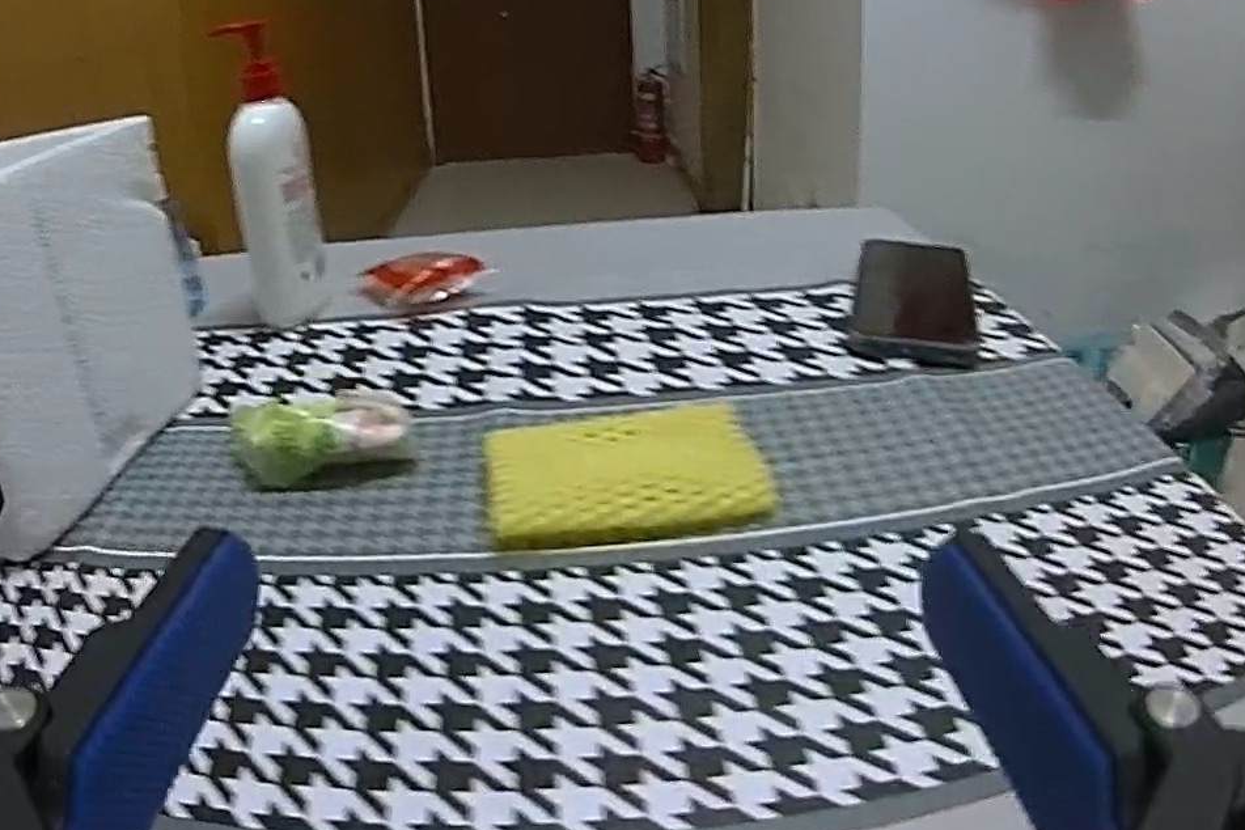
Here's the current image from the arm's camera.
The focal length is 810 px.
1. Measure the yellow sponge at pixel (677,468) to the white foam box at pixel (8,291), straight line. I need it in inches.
11.4 inches
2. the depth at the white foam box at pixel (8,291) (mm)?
272 millimeters
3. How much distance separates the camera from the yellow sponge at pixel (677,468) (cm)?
31.7 centimeters
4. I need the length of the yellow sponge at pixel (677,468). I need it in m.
0.114 meters
